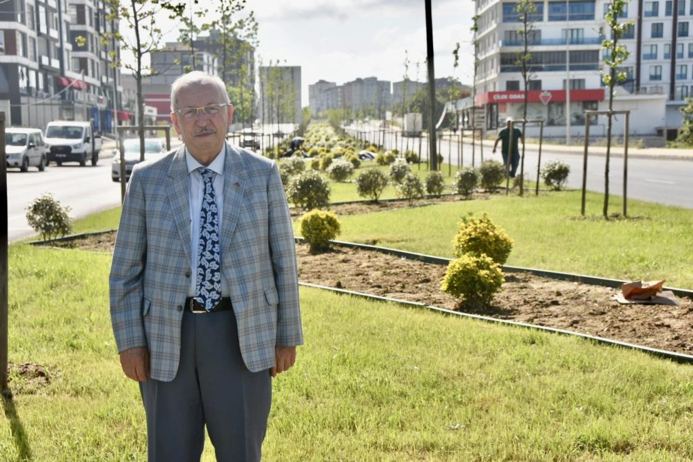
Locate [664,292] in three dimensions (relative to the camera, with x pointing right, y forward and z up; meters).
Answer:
(3.08, 8.24, -0.60)

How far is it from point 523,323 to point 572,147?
160ft

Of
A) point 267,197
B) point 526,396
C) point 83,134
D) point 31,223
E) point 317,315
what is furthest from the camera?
point 83,134

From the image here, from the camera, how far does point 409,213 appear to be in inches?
648

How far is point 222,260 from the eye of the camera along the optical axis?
318cm

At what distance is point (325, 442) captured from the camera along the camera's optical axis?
14.8ft

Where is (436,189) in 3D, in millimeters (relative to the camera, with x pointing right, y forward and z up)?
(2140, 20312, 1001)

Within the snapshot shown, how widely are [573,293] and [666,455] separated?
14.5ft

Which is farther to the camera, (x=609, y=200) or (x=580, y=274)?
(x=609, y=200)

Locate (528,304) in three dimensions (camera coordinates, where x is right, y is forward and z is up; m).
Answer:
(1.74, 8.13, -0.70)

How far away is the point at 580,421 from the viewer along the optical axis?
4715 mm

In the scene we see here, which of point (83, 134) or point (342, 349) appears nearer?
point (342, 349)

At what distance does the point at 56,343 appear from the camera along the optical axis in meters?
6.61

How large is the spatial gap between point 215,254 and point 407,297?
5.51 m

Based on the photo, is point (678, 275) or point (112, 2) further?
point (112, 2)

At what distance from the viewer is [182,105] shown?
3.21m

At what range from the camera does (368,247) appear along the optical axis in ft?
38.9

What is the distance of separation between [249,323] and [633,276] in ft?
23.1

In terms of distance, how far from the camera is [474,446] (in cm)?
442

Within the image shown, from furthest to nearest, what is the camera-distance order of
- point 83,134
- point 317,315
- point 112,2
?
point 83,134, point 112,2, point 317,315

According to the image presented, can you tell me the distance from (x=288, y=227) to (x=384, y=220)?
1193 centimetres

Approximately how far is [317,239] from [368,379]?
650 cm

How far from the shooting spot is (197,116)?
3.20 meters
